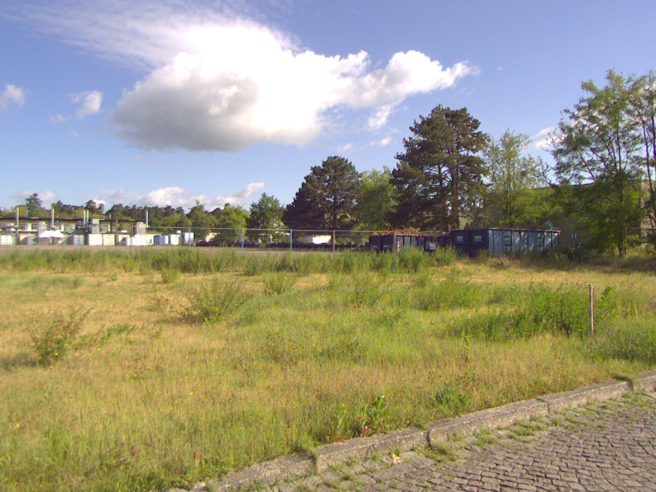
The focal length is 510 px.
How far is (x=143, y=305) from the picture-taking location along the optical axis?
10079mm

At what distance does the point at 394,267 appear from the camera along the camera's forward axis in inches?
684

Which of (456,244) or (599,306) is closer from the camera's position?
(599,306)

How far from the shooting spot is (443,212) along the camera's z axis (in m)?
70.9

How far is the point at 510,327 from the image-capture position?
23.8ft

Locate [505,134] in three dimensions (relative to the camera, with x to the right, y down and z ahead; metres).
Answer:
(21.77, -13.18, 64.27)

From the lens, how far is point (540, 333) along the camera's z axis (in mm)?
7287

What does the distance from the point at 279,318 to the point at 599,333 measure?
474 centimetres

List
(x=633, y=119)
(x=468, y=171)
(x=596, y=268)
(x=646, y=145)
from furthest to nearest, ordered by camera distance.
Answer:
(x=468, y=171) → (x=646, y=145) → (x=633, y=119) → (x=596, y=268)

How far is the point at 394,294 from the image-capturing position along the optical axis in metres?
11.0

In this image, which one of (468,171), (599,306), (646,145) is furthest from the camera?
(468,171)

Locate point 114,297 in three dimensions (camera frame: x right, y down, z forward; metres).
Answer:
(-4.82, 1.11, 11.21)

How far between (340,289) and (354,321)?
3932 millimetres

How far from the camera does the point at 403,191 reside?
2612 inches

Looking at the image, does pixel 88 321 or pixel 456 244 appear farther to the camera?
pixel 456 244

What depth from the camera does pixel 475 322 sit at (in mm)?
7315

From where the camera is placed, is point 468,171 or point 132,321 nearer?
point 132,321

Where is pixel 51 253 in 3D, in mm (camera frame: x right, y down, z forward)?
(-12801, 359, 22760)

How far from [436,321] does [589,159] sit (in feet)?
78.4

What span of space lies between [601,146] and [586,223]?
4692mm

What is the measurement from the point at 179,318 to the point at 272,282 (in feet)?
14.0

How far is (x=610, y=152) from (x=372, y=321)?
2354 centimetres

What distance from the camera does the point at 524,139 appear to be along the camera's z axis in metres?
62.6
